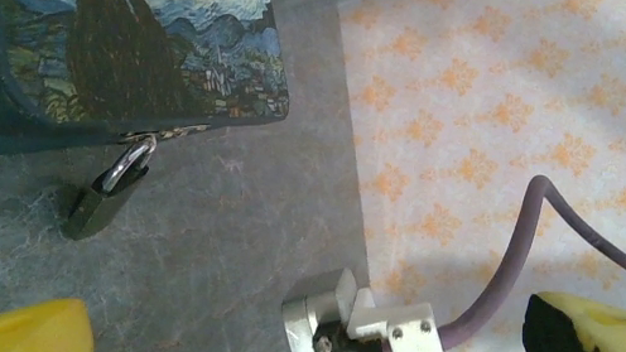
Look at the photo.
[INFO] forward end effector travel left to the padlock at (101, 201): 0.091 m.
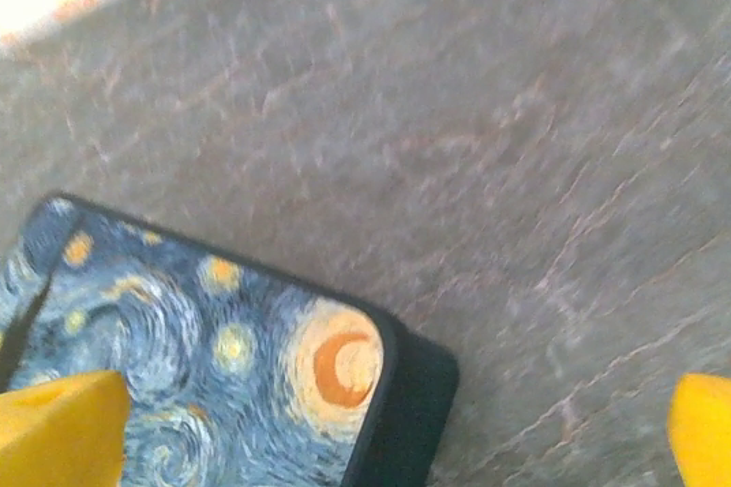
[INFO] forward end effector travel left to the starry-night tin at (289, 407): 0.036 m.
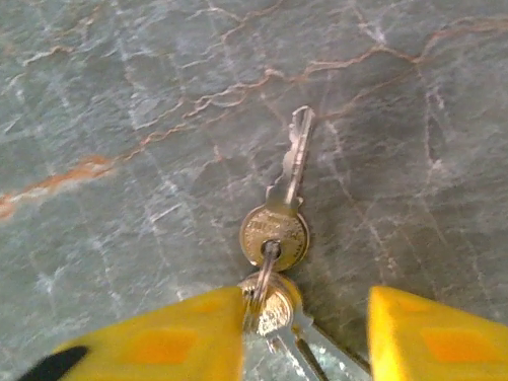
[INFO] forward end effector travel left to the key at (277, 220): 0.010 m.
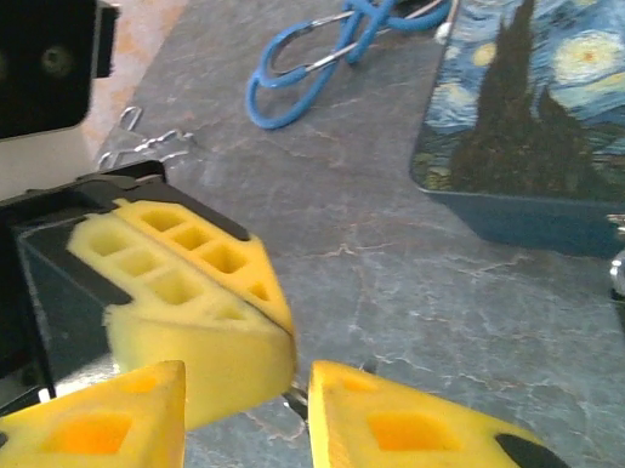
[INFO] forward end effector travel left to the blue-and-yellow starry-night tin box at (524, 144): 0.106 m.
